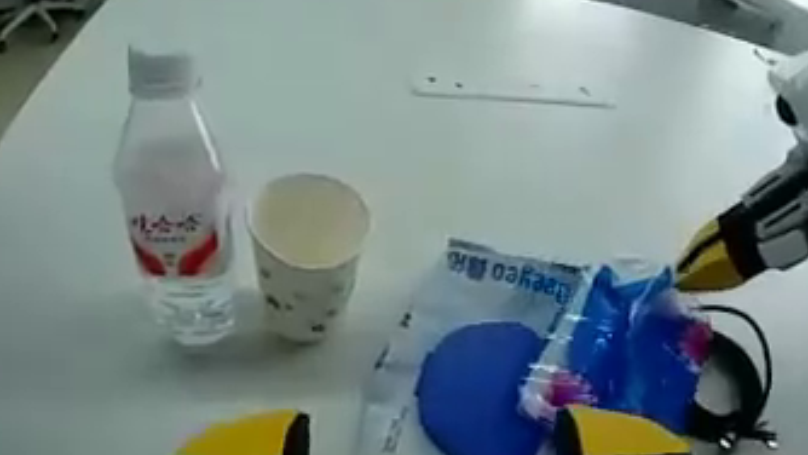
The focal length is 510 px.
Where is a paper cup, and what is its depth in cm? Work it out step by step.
Position in the image: (308, 221)
Opposite edges: (309, 175), (309, 340)
Apparent size = 340 - 175 = 165 px
Physical size ≈ 9.4 cm
Distance = focal length × physical size / apparent size = 510 × 9.4 / 165 = 29.1 cm
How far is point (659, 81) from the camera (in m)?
0.83
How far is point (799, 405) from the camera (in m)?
0.30
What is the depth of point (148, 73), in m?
0.17
